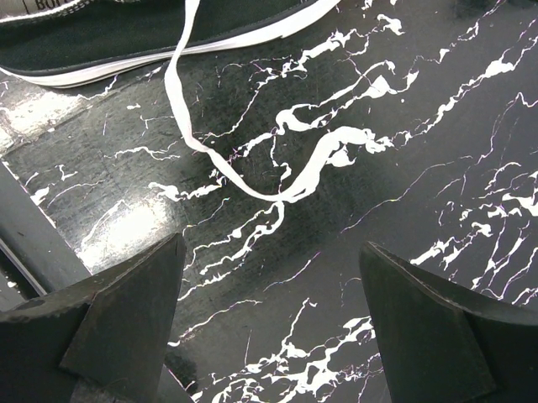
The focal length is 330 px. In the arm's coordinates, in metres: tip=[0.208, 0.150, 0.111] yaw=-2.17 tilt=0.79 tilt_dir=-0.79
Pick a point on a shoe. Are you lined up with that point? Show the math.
Shoe: at (60, 44)
Where the gripper would land if lowered vertically: (244, 218)
Offset right in the picture ≈ -0.102 m
Offset up in the picture ≈ 0.103 m
Picture right, in the arm's axes = (cos(yaw), sin(yaw)) = (cos(-2.17), sin(-2.17)) = (-0.564, -0.826)
Picture up, in the arm's axes = (-sin(yaw), cos(yaw)) = (0.826, -0.564)
Move = offset right * picture right + offset up * picture up = -0.102 * (-0.564, -0.826) + 0.103 * (0.826, -0.564) = (0.143, 0.026) m
Goal = tip + move = (0.208, 0.150) + (0.143, 0.026) = (0.351, 0.176) m
Length of the move = sqrt(0.143^2 + 0.026^2) = 0.145 m
Lined up (within 0.02 m)? 0.145 >= 0.02, so no
